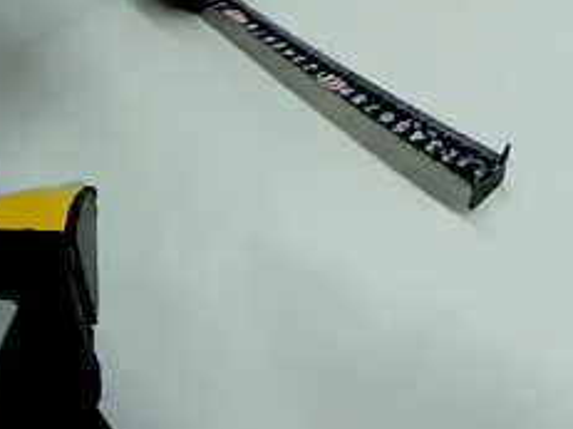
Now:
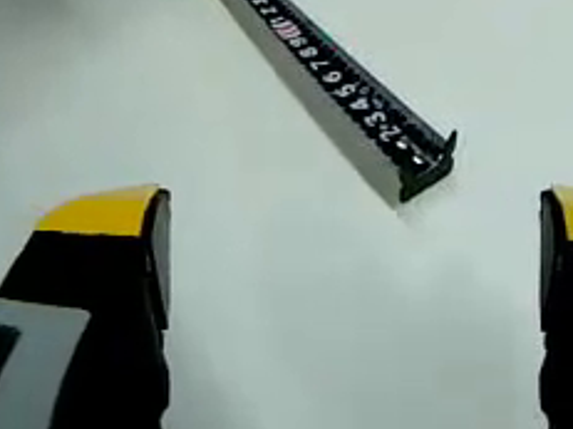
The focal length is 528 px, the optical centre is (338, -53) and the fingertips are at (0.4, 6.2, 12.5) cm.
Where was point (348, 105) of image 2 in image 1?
[408, 138]
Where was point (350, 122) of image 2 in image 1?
[415, 152]
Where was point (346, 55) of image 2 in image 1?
[393, 98]
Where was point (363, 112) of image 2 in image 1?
[422, 143]
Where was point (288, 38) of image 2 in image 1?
[337, 89]
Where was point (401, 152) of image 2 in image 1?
[463, 169]
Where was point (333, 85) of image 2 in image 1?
[390, 124]
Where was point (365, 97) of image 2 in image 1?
[420, 130]
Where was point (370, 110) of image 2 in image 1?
[427, 140]
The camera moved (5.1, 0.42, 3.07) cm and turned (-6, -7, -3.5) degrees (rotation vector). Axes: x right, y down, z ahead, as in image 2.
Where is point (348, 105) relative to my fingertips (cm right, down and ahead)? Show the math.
Match in image 1: (408, 138)
Lens distortion: small
Without the rotation = (408, 138) rotated by (6, 7, 3.5) degrees = (462, 87)
Disparity in x = 462 - 348 = 114 px
Pixels from centre = 462 - 338 = 124 px
Depth = (focal length * move right - pixels from centre * move ahead) / disparity = (528 * 5.1 - 124 * 3.07) / 114 = (2692.8 - 380.68) / 114 = 2312.12 / 114 = 20.3 cm
Right of the camera ≈ 0.4 cm
Down from the camera ≈ 6.3 cm
From the fingertips = (right, down, depth) - fingertips = (0.4, 6.3, 20.3) - (0.4, 6.2, 12.5) = (0.0, 0.1, 7.8) cm
Between the fingers? no
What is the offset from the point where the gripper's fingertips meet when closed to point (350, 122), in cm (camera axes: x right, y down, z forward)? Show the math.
Match in image 1: (415, 152)
Lens distortion: significant, but it mostly cancels in the depth
Without the rotation = (415, 152) rotated by (6, 7, 3.5) degrees = (467, 101)
Disparity in x = 467 - 350 = 117 px
Pixels from centre = 467 - 338 = 129 px
Depth = (focal length * move right - pixels from centre * move ahead) / disparity = (528 * 5.1 - 129 * 3.07) / 117 = (2692.8 - 396.03) / 117 = 2296.77 / 117 = 19.6 cm
Right of the camera ≈ 0.5 cm
Down from the camera ≈ 6.8 cm
From the fingertips = (right, down, depth) - fingertips = (0.5, 6.8, 19.6) - (0.4, 6.2, 12.5) = (0.1, 0.6, 7.1) cm
Between the fingers? no
